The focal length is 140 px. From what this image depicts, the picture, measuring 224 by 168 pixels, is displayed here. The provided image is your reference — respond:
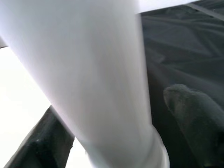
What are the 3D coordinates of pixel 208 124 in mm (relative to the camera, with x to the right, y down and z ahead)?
(42, 19, 62)

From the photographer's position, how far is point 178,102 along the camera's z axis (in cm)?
8.2

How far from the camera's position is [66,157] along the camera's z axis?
7.5cm

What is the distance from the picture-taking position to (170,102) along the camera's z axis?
3.57 inches

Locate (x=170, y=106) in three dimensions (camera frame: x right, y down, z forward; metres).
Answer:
(0.038, 0.016, 0.092)

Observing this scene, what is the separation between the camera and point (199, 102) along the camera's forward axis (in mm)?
68

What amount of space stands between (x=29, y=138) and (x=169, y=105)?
81 millimetres

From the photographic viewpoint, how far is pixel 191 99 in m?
0.072

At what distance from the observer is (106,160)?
0.233 feet

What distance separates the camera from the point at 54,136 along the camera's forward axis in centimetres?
6.3

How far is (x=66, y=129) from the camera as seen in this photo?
0.073 metres

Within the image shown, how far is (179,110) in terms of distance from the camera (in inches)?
3.14

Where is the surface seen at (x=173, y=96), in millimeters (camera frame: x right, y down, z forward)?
(38, 9, 87)
